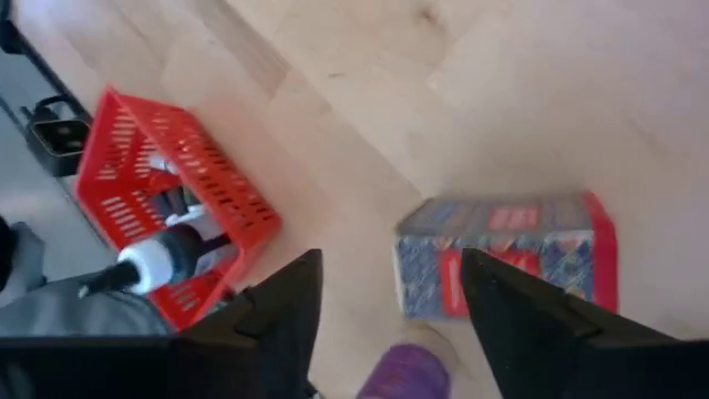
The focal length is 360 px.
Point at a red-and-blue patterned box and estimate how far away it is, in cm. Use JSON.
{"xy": [547, 233], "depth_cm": 12.4}
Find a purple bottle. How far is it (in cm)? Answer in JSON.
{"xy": [410, 376], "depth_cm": 18.4}
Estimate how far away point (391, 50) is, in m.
0.198
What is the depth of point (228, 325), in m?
0.061
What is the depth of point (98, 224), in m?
0.276
